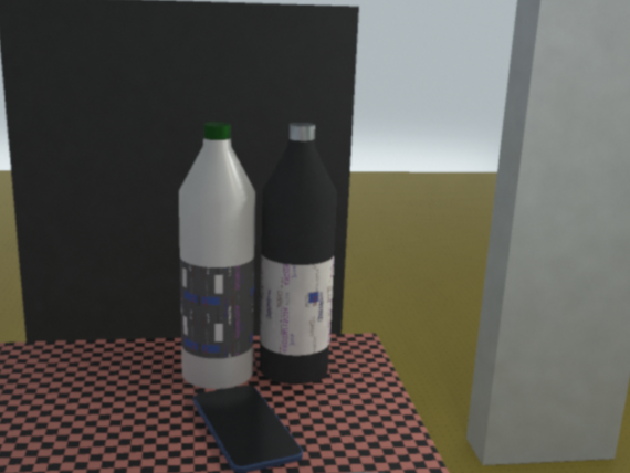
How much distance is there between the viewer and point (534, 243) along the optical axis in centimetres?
189.4

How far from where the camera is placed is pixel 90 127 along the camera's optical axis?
123.8 cm

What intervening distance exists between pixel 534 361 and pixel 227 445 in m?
1.377

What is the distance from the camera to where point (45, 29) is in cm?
118.4

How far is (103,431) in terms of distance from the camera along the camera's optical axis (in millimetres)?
822

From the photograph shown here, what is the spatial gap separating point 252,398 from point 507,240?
1.163m

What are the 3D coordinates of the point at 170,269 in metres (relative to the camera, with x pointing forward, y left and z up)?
(1.330, 0.250, -0.056)

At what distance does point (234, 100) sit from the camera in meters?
1.259

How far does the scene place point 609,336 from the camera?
2006mm

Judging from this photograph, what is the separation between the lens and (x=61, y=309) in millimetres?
1323

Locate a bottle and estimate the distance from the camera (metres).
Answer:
(217, 265), 0.874 metres

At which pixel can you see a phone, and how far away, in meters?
(247, 429), 0.823 meters

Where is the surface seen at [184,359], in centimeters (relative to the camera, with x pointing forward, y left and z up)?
(93.5, 16.0, -15.0)

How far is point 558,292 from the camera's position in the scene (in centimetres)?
194.5
